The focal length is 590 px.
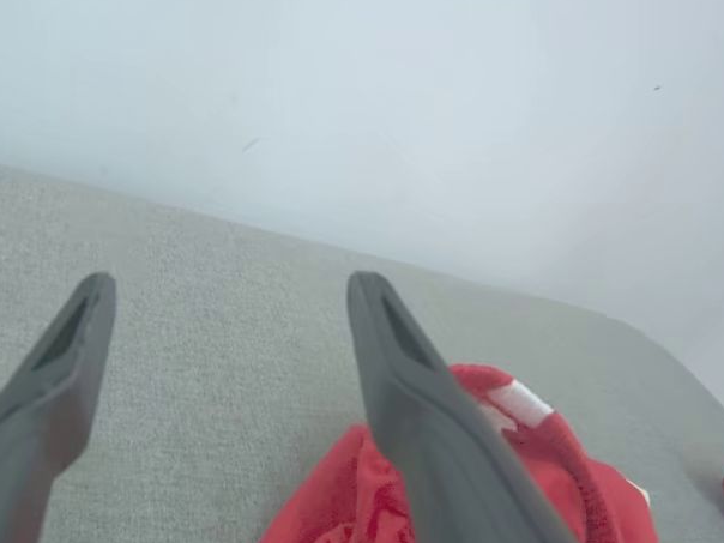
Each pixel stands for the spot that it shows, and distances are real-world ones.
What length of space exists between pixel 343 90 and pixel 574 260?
40.6cm

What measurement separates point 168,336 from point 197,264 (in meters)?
0.07

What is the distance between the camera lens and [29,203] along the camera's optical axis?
0.959 feet

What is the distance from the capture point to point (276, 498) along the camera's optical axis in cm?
22.6

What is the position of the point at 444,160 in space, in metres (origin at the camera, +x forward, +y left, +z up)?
(0.619, -0.080, 0.113)

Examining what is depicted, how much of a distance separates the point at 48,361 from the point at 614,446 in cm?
40.2

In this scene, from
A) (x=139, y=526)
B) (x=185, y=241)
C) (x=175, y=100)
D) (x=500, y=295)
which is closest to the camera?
(x=139, y=526)

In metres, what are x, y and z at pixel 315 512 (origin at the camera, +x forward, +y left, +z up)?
(0.204, 0.016, -0.085)

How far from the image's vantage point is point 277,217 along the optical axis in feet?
1.92

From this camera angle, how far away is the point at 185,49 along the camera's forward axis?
0.45 meters

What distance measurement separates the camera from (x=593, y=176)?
2.321 feet

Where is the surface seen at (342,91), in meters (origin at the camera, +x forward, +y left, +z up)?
(0.529, 0.018, 0.162)

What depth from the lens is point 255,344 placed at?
0.953ft

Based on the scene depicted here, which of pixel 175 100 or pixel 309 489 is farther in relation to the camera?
pixel 175 100

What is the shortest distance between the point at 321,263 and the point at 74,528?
0.26m

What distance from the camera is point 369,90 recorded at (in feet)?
1.77

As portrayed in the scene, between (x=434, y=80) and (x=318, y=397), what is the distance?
1.216ft

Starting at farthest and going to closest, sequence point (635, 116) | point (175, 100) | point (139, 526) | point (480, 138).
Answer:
point (635, 116) > point (480, 138) > point (175, 100) > point (139, 526)

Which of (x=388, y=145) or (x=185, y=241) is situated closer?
(x=185, y=241)

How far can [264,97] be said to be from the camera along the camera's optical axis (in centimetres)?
50.3

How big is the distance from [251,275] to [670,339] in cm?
82.9

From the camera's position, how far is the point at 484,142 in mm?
623

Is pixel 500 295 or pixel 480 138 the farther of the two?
pixel 480 138
